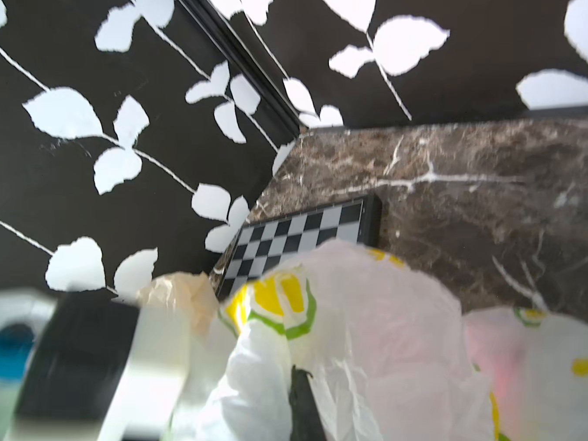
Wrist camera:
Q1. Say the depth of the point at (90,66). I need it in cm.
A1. 48.5 centimeters.

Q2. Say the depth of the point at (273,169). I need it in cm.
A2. 72.6 centimeters.

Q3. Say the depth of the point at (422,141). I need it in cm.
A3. 42.9 centimeters.

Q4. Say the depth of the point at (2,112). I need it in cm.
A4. 43.4 centimeters.

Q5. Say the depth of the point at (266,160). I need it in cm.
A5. 71.1 centimeters.

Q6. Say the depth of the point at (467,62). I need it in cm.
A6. 37.3 centimeters.

